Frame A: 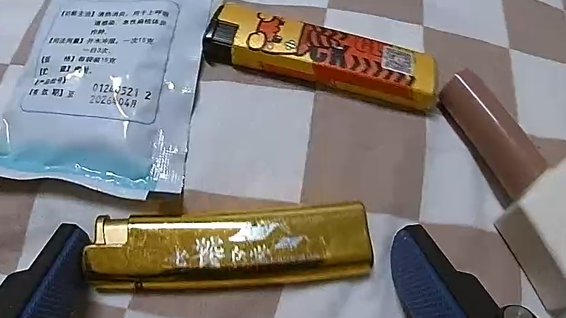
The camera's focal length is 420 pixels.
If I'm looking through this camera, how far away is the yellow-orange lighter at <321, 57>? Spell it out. thirteen centimetres
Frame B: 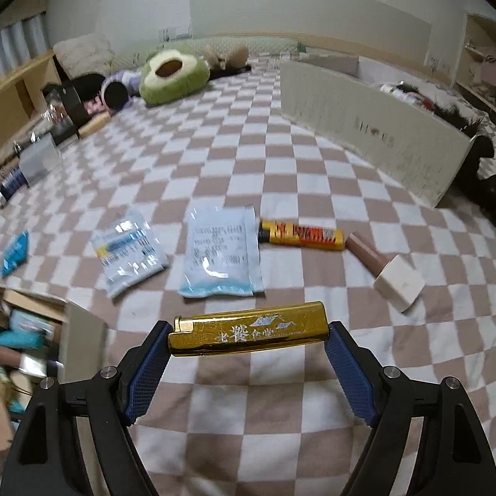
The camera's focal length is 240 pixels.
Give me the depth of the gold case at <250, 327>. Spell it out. eleven centimetres
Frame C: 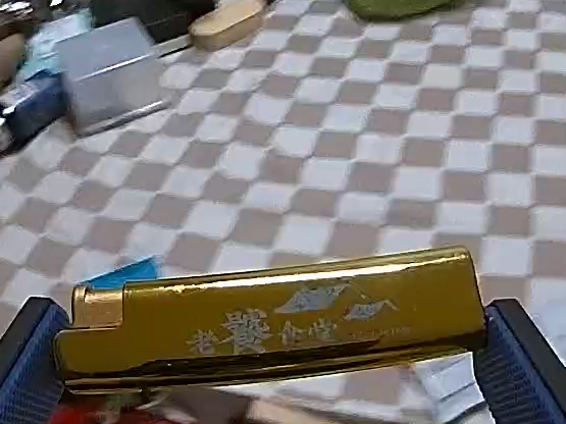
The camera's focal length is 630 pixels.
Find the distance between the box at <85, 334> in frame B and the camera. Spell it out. fourteen centimetres
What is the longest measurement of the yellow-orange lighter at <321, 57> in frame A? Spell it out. eight centimetres
